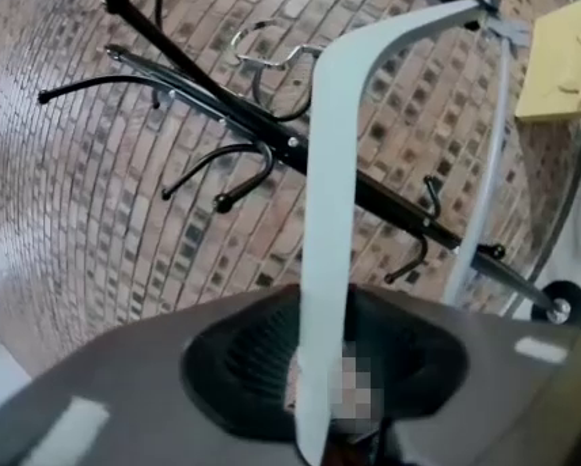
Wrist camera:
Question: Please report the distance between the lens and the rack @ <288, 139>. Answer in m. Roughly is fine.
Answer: Roughly 0.26 metres.

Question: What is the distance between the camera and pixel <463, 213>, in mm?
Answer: Roughly 526 millimetres.

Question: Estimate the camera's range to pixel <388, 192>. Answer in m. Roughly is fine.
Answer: Roughly 0.29 metres.

